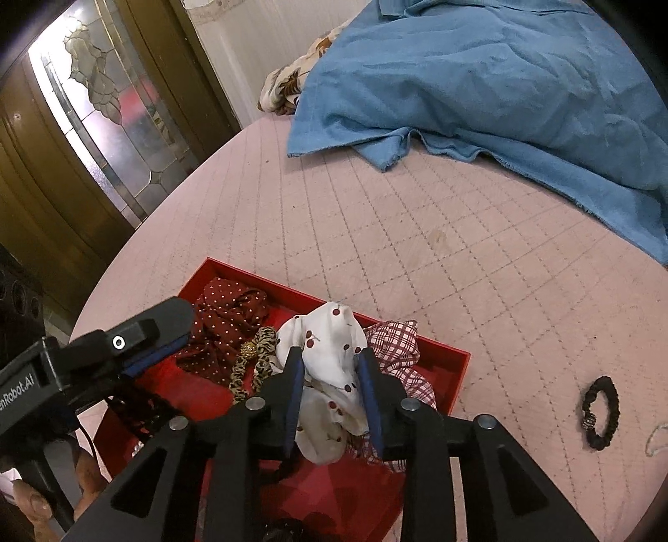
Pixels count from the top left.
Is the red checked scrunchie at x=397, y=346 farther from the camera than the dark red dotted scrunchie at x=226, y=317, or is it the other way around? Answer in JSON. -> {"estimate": "dark red dotted scrunchie"}
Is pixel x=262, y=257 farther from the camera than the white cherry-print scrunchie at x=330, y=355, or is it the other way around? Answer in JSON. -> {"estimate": "pixel x=262, y=257"}
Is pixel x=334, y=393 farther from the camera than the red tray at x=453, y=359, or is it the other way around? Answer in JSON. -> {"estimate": "red tray at x=453, y=359"}
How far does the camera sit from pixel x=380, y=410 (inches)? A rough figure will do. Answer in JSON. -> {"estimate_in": 3}
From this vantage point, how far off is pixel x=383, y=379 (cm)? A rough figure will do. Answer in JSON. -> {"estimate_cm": 9}
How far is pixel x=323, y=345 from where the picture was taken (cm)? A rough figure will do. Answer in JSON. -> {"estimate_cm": 12}
